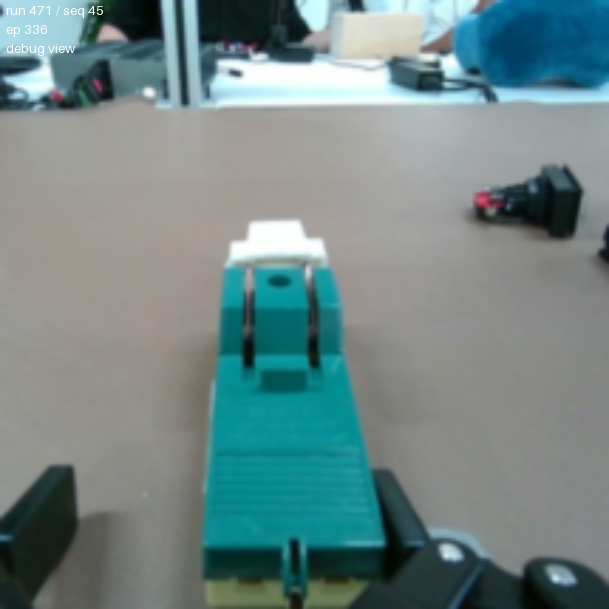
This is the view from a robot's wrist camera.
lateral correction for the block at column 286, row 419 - Right: 21 millimetres
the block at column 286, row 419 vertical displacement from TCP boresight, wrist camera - Up: 32 millimetres
